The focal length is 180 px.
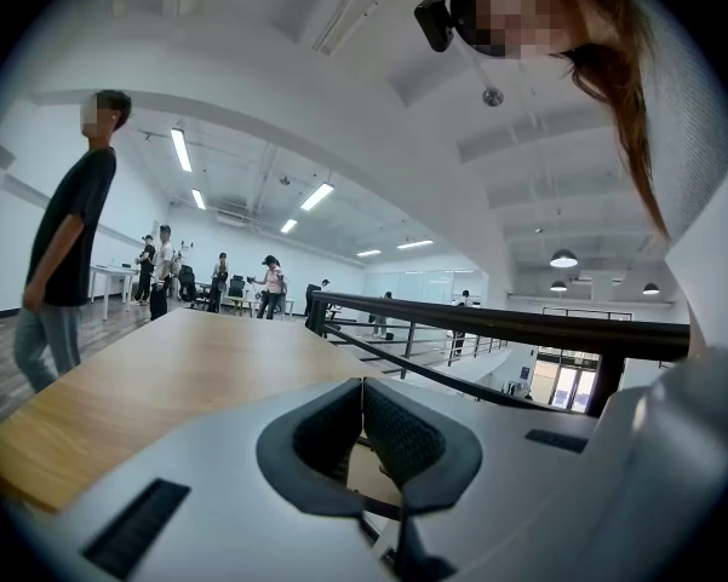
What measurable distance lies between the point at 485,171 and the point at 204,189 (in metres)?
6.92

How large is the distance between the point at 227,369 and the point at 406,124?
9.386ft

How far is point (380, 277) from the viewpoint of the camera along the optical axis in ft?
20.20

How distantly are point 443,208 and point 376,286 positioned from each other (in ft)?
13.09

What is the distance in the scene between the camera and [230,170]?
3.16m

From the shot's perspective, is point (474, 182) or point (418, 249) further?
point (418, 249)

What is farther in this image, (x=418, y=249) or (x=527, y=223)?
(x=418, y=249)

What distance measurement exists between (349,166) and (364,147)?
286 millimetres

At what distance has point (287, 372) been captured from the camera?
47.8cm

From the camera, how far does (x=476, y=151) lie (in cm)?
236.7

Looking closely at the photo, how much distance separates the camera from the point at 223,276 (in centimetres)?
394.8

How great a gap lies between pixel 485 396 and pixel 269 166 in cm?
462.2

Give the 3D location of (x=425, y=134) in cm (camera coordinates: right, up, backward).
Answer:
(87.0, 219.8, -203.4)

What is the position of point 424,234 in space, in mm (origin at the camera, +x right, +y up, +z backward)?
(1906, 1795, -5467)

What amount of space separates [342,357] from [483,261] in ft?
13.41

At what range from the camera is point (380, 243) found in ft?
20.26

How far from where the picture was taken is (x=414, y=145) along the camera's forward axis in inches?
75.69

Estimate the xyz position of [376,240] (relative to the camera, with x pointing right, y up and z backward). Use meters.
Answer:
(0.413, 1.738, -6.090)

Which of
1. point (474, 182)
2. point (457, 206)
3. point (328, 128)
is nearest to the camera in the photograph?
point (328, 128)

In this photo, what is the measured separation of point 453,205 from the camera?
2.57m

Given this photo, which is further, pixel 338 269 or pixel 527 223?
pixel 338 269

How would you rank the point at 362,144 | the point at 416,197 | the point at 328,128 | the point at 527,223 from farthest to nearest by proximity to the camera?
the point at 527,223 → the point at 416,197 → the point at 362,144 → the point at 328,128

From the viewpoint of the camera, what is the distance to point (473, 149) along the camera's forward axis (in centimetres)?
239.7
